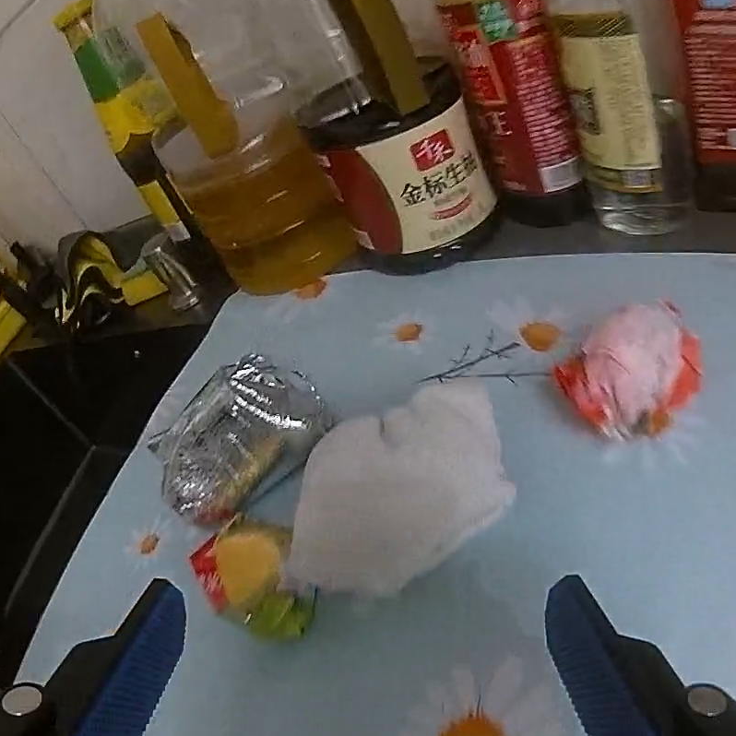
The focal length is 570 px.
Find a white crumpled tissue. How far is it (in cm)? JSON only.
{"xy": [402, 492], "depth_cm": 20.9}
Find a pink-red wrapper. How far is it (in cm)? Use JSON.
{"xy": [630, 366], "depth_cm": 19.4}
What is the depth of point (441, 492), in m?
0.21
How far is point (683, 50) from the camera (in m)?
0.20
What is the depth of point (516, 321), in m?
0.29
